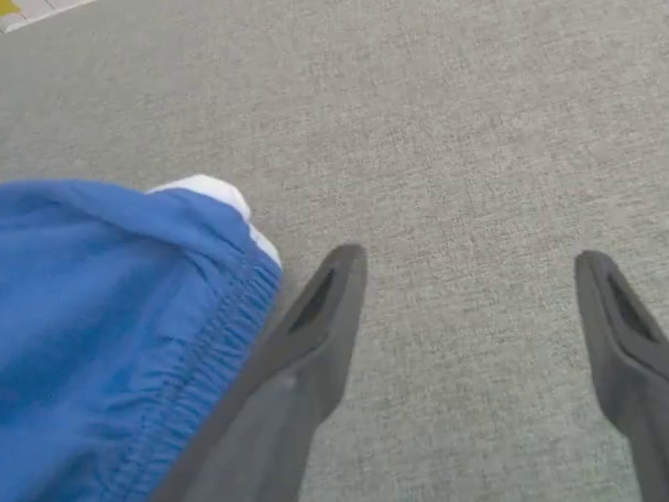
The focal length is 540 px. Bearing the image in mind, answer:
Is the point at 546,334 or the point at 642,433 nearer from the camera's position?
the point at 642,433

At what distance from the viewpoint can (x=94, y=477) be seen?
0.129 metres

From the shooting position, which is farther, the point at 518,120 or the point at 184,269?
the point at 518,120

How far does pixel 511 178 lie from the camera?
0.163 m

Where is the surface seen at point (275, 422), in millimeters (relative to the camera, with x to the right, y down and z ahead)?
(-7, 22, 74)

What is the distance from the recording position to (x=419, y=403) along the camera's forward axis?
0.142 metres

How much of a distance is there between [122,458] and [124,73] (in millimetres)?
202

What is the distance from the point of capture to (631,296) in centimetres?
8.5

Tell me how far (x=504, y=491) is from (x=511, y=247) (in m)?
0.064

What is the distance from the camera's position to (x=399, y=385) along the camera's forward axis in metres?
0.146

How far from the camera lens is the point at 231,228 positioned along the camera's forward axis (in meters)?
0.152

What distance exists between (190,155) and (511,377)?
5.85 inches

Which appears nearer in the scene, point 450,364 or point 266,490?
point 266,490

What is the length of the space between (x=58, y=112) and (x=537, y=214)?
227 millimetres

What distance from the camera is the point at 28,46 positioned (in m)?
0.337

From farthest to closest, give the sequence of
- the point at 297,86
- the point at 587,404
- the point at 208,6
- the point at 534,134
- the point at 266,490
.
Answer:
1. the point at 208,6
2. the point at 297,86
3. the point at 534,134
4. the point at 587,404
5. the point at 266,490

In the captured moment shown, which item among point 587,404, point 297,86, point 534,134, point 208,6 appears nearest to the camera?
point 587,404

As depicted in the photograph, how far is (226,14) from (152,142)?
0.281 ft

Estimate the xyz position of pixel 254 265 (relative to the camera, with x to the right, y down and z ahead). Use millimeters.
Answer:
(-20, 4, 154)

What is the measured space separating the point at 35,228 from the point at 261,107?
93 millimetres

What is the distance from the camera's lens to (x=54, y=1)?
0.861 m

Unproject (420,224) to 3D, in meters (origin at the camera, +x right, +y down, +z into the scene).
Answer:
(0.027, -0.008, 0.168)

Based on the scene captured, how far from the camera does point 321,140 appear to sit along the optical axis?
202 millimetres
